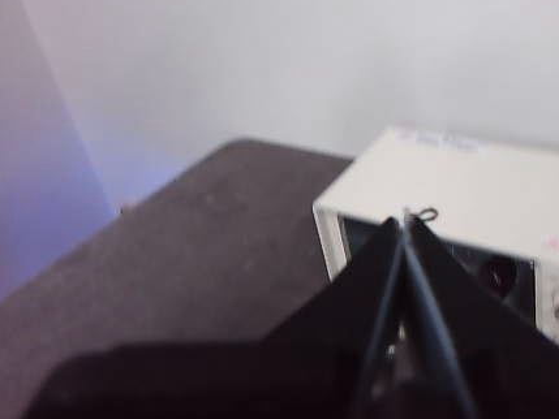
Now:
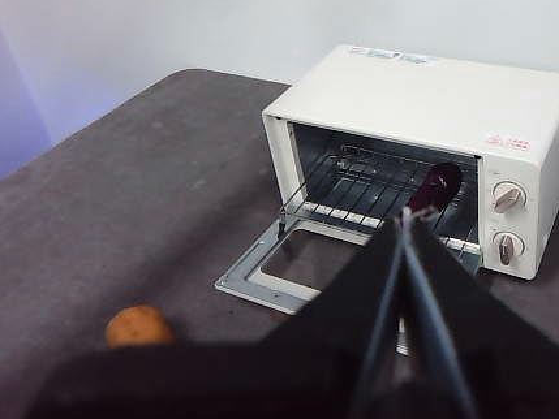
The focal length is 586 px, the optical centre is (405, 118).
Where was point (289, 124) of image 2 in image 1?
[340, 218]
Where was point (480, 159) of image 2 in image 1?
[537, 263]
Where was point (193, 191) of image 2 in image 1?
[244, 274]
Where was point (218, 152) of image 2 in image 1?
[268, 230]
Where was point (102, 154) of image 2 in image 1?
[157, 231]
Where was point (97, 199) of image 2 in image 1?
[151, 281]
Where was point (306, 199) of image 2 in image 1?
hidden
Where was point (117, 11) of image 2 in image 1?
[174, 83]
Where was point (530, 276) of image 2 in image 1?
out of view
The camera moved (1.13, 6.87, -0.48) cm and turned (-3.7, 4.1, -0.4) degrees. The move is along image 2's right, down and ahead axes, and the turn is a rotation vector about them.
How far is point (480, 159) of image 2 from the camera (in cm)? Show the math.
Match in image 1: (537, 263)
Lens distortion: small
Without the rotation = (537, 263) rotated by (3.7, -4.1, 0.4) degrees = (491, 223)
Disparity in y = 223 - 159 = 64 px
Pixels from centre = 223 - 118 = 105 px
Depth = (focal length × move down - pixels from centre × move ahead) / disparity = (586 × 6.87 - 105 × (-0.48)) / 64 = (4025.82 - (-50.4)) / 64 = 4076.22 / 64 = 63.7 cm
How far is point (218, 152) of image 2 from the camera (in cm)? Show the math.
Match in image 1: (268, 230)
Lens distortion: small
Without the rotation = (268, 230) rotated by (3.7, -4.1, 0.4) degrees = (224, 192)
Disparity in y = 192 - 152 = 40 px
Pixels from centre = 192 - 118 = 74 px
Depth = (focal length × move down - pixels from centre × move ahead) / disparity = (586 × 6.87 - 74 × (-0.48)) / 40 = (4025.82 - (-35.52)) / 40 = 4061.34 / 40 = 101.5 cm
